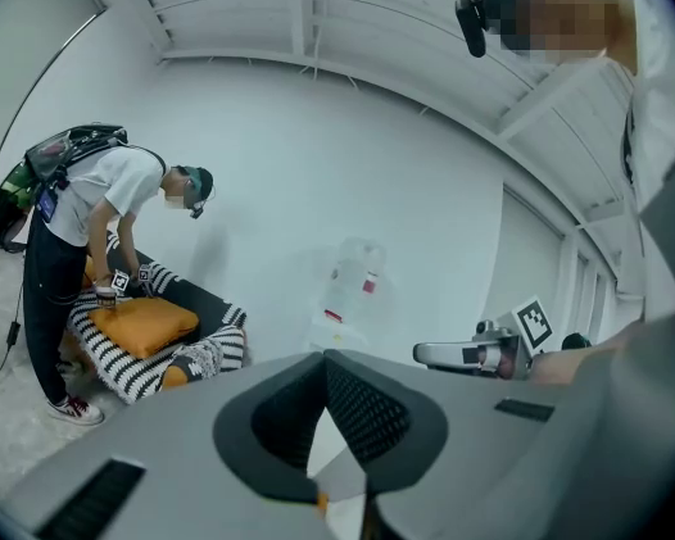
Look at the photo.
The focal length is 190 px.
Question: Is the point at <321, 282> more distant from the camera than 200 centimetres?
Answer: No.

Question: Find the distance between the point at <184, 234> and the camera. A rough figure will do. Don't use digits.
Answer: One hundred thirteen centimetres.

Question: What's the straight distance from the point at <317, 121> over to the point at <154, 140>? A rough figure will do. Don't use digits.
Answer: One hundred fifty-four centimetres.

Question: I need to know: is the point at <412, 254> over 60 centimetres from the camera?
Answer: Yes.

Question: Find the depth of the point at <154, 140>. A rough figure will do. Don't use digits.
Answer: One hundred eight centimetres.

